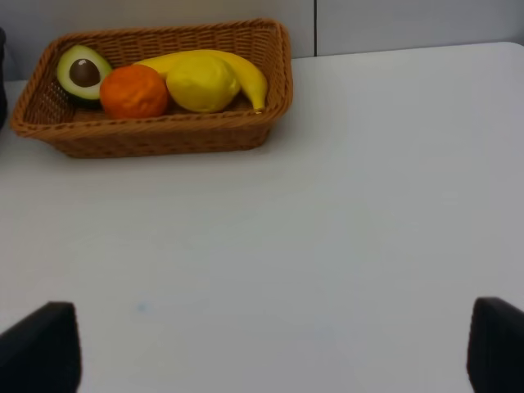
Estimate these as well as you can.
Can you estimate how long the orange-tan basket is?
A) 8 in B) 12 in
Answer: B)
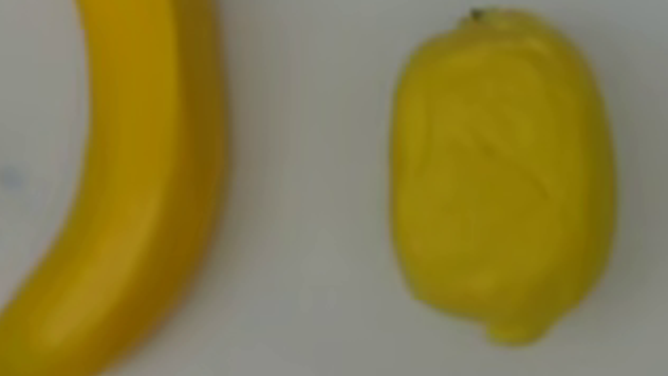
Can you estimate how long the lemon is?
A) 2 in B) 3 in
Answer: B)
